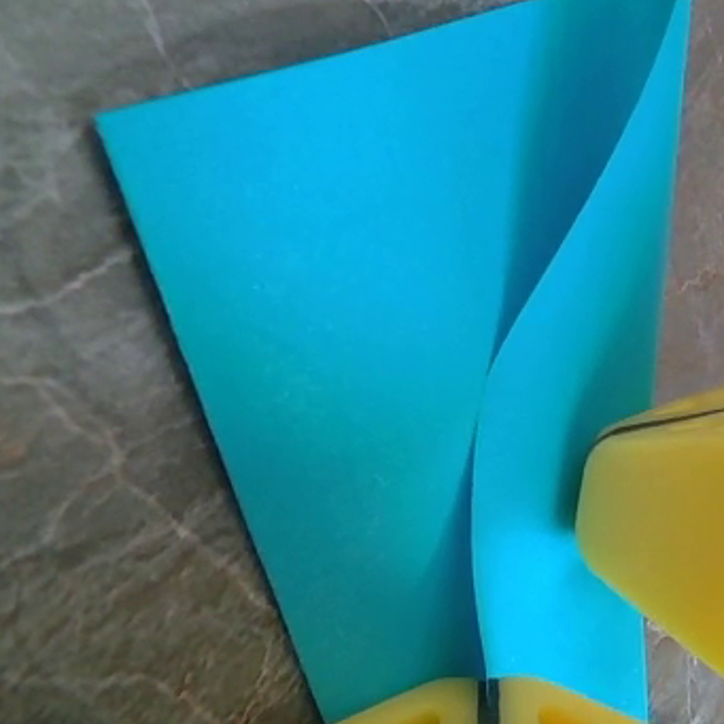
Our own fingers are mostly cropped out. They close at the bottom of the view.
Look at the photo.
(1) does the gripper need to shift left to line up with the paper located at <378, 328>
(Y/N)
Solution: Y
